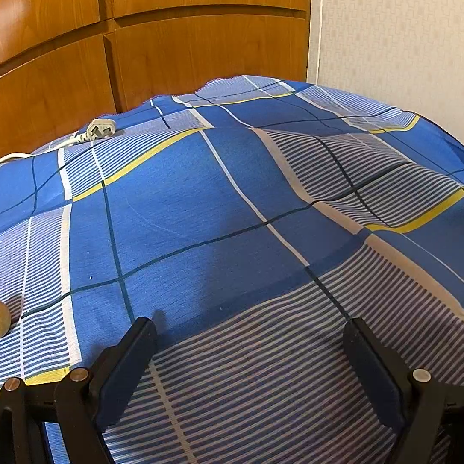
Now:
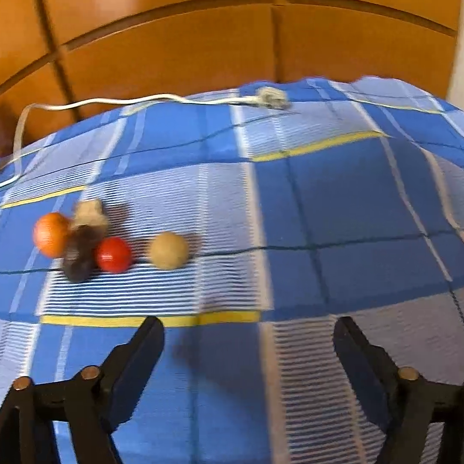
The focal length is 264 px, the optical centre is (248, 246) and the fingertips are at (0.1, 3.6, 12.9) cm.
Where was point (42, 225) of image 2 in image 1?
out of view
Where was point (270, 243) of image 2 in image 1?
[78, 286]
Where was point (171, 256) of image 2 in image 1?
out of view
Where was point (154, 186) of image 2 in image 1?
out of view
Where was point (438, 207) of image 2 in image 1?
[283, 186]
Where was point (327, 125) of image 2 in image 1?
[149, 139]
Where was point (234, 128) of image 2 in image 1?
[60, 172]
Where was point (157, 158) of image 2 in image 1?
out of view
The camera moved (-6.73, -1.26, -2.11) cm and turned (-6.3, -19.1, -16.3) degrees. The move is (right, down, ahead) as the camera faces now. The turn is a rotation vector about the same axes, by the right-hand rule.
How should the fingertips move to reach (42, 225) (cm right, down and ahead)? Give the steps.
Same point in image 1: out of view, so can't triangulate
Depth ≈ 16.5 cm
Right of the camera ≈ -16.6 cm
Down from the camera ≈ -1.7 cm
From the fingertips = (right, down, depth) − fingertips = (-16.6, -1.7, 16.5) − (0.1, 3.6, 12.9) = (-16.7, -5.3, 3.6) cm
Would closing now pinch that exact spot? no
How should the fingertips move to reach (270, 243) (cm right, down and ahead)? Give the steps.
Same point in image 1: (78, 286)
Lens distortion: too large to triangulate
Depth ≈ 17.8 cm
Right of the camera = (x − centre x) × depth ÷ focal length = (270 − 248) × 17.8 ÷ 264 = 1.5 cm
Down from the camera = (y − centre y) × depth ÷ focal length = (243 − 246) × 17.8 ÷ 264 = -0.2 cm
From the fingertips = (right, down, depth) − fingertips = (1.5, -0.2, 17.8) − (0.1, 3.6, 12.9) = (1.4, -3.8, 4.9) cm
Would closing now pinch that exact spot? no
